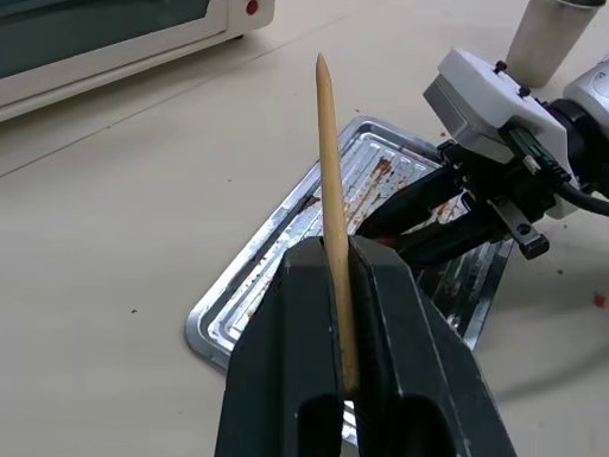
<question>what is distance of pixel (532, 386) to the camera
A. 394 mm
B. 251 mm
C. 161 mm</question>
<answer>B. 251 mm</answer>
<question>Range to pixel (372, 167)?
A. 647 mm
B. 347 mm</question>
<answer>B. 347 mm</answer>
<question>From where the camera sits, does pixel (550, 268) lie nearer than pixel (158, 337)?
A. No
B. Yes</question>
<answer>A. No</answer>
<question>Compute the depth of pixel (19, 382) in camera coordinates.
A. 434 mm
B. 223 mm</question>
<answer>B. 223 mm</answer>
<question>Which lies at the greater depth: pixel (564, 399) or pixel (432, 157)?
A. pixel (564, 399)
B. pixel (432, 157)</question>
<answer>B. pixel (432, 157)</answer>
